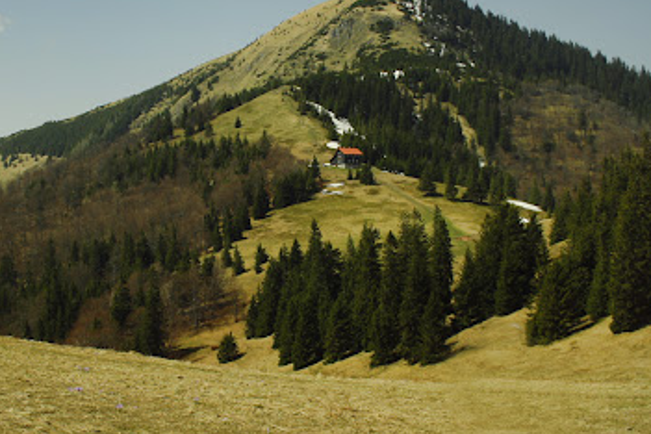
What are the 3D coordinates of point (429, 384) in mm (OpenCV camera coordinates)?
(6386, 10946, 38327)

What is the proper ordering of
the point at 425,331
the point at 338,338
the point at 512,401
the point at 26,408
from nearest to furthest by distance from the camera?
the point at 26,408
the point at 512,401
the point at 425,331
the point at 338,338

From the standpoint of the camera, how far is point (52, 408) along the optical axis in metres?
18.6

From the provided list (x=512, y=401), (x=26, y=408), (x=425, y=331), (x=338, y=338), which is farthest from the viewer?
(x=338, y=338)

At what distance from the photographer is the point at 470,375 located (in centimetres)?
5271

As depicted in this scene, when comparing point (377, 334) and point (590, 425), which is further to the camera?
point (377, 334)

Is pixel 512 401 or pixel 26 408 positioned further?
pixel 512 401

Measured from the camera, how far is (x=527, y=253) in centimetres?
7244

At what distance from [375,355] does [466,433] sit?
129ft

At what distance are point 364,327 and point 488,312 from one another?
14164 millimetres

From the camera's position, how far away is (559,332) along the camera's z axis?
55482mm

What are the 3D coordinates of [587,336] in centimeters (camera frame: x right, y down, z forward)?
(2182, 1042, 5365)

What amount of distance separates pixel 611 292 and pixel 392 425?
3449 cm

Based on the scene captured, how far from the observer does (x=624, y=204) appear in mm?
56019

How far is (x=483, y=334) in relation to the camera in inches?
2495

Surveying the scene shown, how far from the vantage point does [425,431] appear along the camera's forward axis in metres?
24.1

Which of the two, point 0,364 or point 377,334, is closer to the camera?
point 0,364

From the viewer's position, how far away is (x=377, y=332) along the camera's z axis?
6324cm

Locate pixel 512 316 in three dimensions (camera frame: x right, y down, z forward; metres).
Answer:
(19.82, 11.04, 66.91)

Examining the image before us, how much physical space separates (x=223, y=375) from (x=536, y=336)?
1355 inches

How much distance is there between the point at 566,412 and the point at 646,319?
94.0 feet

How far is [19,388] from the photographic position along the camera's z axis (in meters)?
20.5

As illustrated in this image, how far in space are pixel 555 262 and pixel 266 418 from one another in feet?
135
